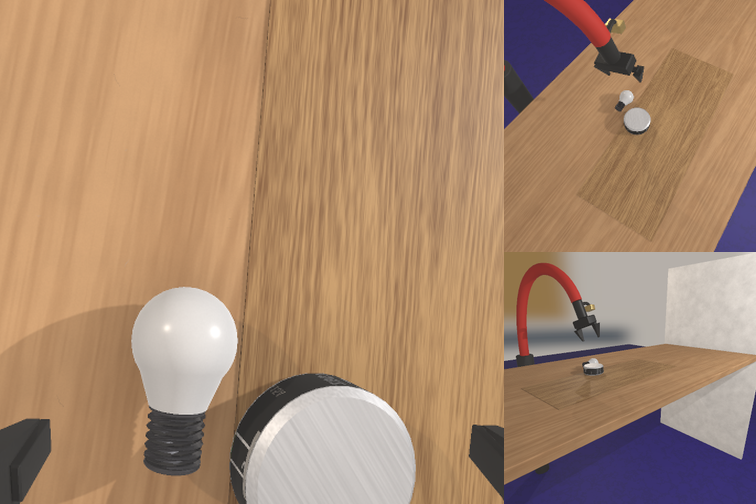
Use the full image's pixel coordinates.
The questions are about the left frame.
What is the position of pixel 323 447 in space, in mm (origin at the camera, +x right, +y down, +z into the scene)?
(32, 87, 243)

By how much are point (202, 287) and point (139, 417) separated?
0.069 metres

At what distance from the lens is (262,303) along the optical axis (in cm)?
27.0

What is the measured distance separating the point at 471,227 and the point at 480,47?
0.101 meters

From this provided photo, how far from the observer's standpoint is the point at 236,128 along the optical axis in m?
0.267

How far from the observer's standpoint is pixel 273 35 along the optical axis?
27.1 cm

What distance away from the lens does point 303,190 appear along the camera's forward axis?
27.7cm

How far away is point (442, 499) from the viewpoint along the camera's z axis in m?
0.304

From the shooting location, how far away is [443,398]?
11.94 inches

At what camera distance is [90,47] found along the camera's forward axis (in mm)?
245

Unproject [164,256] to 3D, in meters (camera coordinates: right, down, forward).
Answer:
(-0.042, 0.002, 0.256)

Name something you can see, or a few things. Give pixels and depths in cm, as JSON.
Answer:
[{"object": "can", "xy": [321, 451], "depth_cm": 24.2}, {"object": "bulb", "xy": [181, 372], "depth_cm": 21.5}]

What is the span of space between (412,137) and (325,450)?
169mm

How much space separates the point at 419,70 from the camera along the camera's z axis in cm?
29.7

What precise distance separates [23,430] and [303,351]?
18.0 cm
